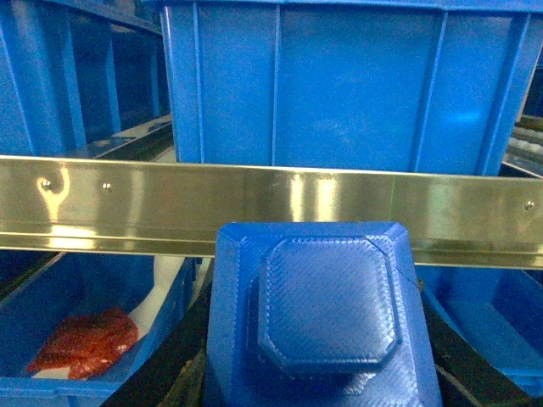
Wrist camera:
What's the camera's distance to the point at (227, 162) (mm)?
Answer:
That's 325 millimeters.
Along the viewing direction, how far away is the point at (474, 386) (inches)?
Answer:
2.4 inches.
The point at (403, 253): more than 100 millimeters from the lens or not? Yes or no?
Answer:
no
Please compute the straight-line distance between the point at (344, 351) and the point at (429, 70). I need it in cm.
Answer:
roughly 29.7 centimeters
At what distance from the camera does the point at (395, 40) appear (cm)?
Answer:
The depth is 28.2 centimeters.
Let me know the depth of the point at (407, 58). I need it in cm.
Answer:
I'd say 28.8 centimeters.
